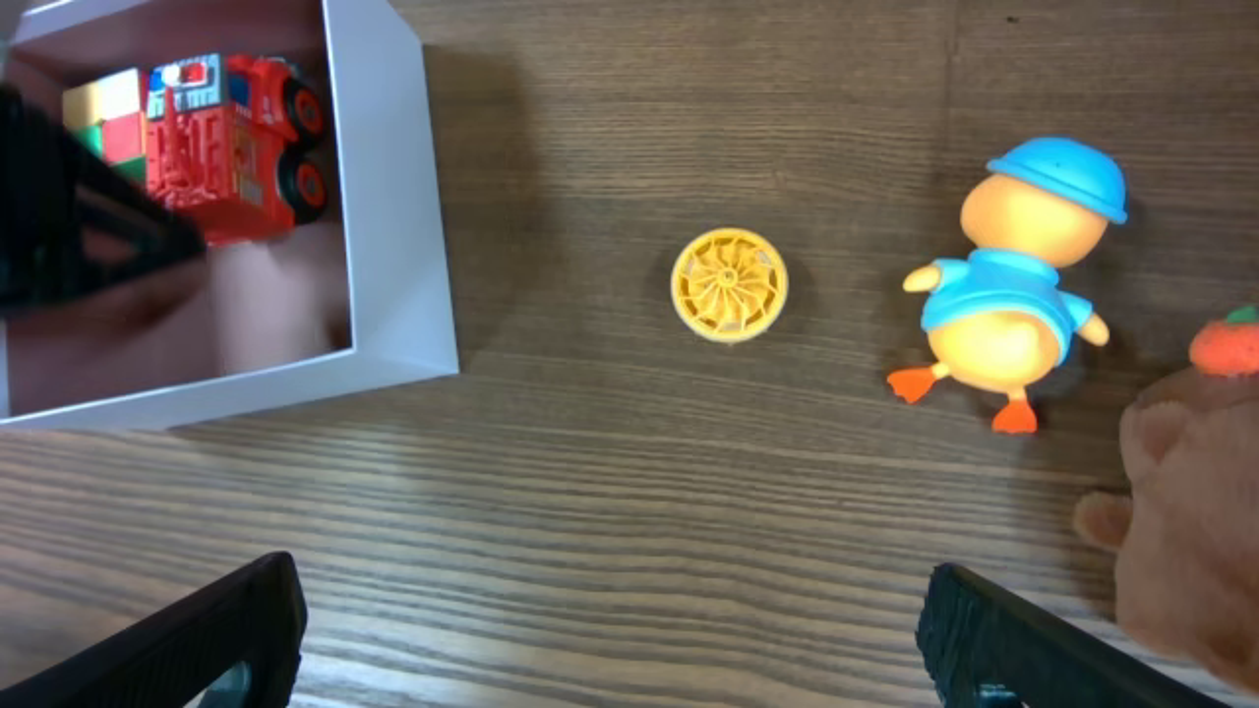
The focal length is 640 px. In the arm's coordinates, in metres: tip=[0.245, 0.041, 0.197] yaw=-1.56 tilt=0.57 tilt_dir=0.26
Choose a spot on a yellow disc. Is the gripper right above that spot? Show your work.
Yellow disc: at (728, 284)
Going straight down, the gripper lands at: (696, 479)
Gap right in the image ≈ 0.016 m
Gap up in the image ≈ 0.087 m
Image right, in the arm's axes = (cos(yaw), sin(yaw)) = (cos(-1.56), sin(-1.56)) = (0.011, -1.000)
Image up, in the arm's axes = (-sin(yaw), cos(yaw)) = (1.000, 0.011)
Move = gap right × image right + gap up × image up = 0.016 × (0.011, -1.000) + 0.087 × (1.000, 0.011) = (0.087, -0.015) m
New position = tip + move = (0.245, 0.041) + (0.087, -0.015) = (0.332, 0.026) m
Distance to move = √(0.087² + (-0.015)²) = 0.088 m
Lined up (within 0.02 m)? 0.088 ≥ 0.02, so no
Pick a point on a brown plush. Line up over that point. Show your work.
Brown plush: at (1177, 530)
Going straight down, the gripper lands at: (696, 479)
Gap right in the image ≈ 0.173 m
Gap up in the image ≈ -0.012 m
Image right, in the arm's axes = (cos(yaw), sin(yaw)) = (cos(-1.56), sin(-1.56)) = (0.011, -1.000)
Image up, in the arm's axes = (-sin(yaw), cos(yaw)) = (1.000, 0.011)
Move = gap right × image right + gap up × image up = 0.173 × (0.011, -1.000) + (-0.012) × (1.000, 0.011) = (-0.010, -0.173) m
New position = tip + move = (0.245, 0.041) + (-0.010, -0.173) = (0.235, -0.132) m
Distance to move = √((-0.010)² + (-0.173)²) = 0.173 m
Lined up before the move (within 0.02 m)? 0.173 ≥ 0.02, so no
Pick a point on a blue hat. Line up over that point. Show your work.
Blue hat: at (1059, 166)
Going straight down, the gripper lands at: (696, 479)
Gap right in the image ≈ 0.142 m
Gap up in the image ≈ 0.123 m
Image right, in the arm's axes = (cos(yaw), sin(yaw)) = (cos(-1.56), sin(-1.56)) = (0.011, -1.000)
Image up, in the arm's axes = (-sin(yaw), cos(yaw)) = (1.000, 0.011)
Move = gap right × image right + gap up × image up = 0.142 × (0.011, -1.000) + 0.123 × (1.000, 0.011) = (0.125, -0.141) m
New position = tip + move = (0.245, 0.041) + (0.125, -0.141) = (0.370, -0.100) m
Distance to move = √(0.125² + (-0.141)²) = 0.188 m
Lined up before the move (within 0.02 m)? 0.188 ≥ 0.02, so no
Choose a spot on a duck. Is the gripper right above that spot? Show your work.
Duck: at (1004, 323)
Going straight down, the gripper lands at: (696, 479)
Gap right in the image ≈ 0.120 m
Gap up in the image ≈ 0.064 m
Image right, in the arm's axes = (cos(yaw), sin(yaw)) = (cos(-1.56), sin(-1.56)) = (0.011, -1.000)
Image up, in the arm's axes = (-sin(yaw), cos(yaw)) = (1.000, 0.011)
Move = gap right × image right + gap up × image up = 0.120 × (0.011, -1.000) + 0.064 × (1.000, 0.011) = (0.065, -0.119) m
New position = tip + move = (0.245, 0.041) + (0.065, -0.119) = (0.310, -0.078) m
Distance to move = √(0.065² + (-0.119)²) = 0.136 m
Lined up (within 0.02 m)? 0.136 ≥ 0.02, so no
